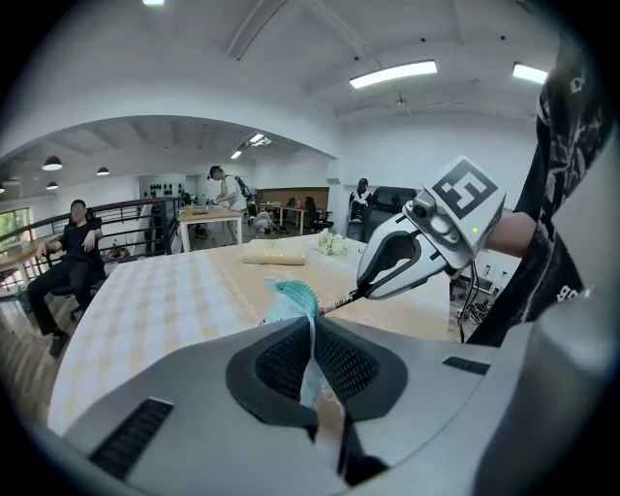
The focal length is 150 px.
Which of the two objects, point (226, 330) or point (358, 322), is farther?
point (358, 322)

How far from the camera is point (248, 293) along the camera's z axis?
1.108ft

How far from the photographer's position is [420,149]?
2270 millimetres

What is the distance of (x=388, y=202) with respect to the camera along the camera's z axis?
1.07 metres

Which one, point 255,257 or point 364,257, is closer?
point 364,257

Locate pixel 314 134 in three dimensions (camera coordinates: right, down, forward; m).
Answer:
(0.110, -2.598, 2.847)

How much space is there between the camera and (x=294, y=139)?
8.623ft

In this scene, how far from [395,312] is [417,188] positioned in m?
3.36

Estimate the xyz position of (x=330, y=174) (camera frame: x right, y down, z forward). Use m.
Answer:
(0.583, -2.007, 3.747)

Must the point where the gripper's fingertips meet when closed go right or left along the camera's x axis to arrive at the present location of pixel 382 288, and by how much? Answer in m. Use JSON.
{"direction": "right", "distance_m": 0.081}

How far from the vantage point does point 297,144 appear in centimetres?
286.5

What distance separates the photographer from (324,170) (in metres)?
3.89

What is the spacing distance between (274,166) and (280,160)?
1.011ft

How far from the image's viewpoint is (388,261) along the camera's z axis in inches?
8.23

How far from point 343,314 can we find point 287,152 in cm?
550.7

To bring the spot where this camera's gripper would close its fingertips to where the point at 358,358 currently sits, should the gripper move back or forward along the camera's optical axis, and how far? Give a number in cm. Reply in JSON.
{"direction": "back", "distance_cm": 4.7}

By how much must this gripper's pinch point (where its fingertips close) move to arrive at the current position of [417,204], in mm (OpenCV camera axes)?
(118, -104, 36)

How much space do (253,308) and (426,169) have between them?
3.68m

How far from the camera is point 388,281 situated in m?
0.16

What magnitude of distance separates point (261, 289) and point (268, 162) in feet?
18.72

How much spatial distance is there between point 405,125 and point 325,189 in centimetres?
259.2

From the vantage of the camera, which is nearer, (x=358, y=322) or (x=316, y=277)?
(x=358, y=322)

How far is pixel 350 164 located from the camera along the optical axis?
338.7cm

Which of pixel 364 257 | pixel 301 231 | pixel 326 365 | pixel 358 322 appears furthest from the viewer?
pixel 301 231

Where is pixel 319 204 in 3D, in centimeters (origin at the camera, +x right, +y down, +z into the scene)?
(29.3, -131.3, 434.5)

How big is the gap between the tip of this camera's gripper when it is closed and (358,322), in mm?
210

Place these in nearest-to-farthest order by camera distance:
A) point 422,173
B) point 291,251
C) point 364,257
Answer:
point 364,257
point 291,251
point 422,173
